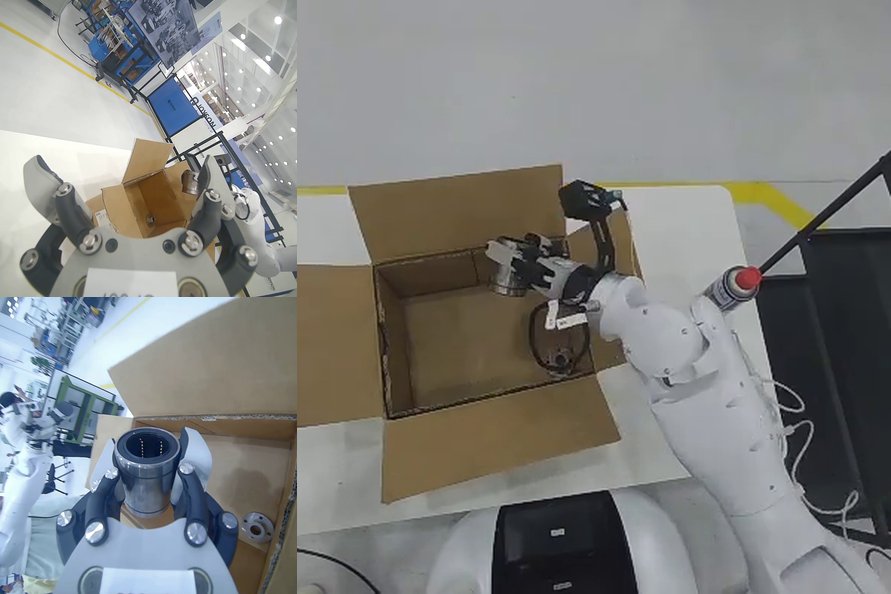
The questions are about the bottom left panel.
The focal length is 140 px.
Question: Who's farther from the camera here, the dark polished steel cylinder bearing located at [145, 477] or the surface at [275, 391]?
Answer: the surface at [275, 391]

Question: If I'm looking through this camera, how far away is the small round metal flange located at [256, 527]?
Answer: 250 mm

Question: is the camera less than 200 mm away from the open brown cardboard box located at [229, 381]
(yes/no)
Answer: yes

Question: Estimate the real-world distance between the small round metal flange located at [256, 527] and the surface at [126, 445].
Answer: 319 mm

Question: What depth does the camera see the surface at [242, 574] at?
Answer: 183 mm

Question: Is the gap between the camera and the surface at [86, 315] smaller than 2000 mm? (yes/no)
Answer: no

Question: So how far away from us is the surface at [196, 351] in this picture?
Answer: 138 mm

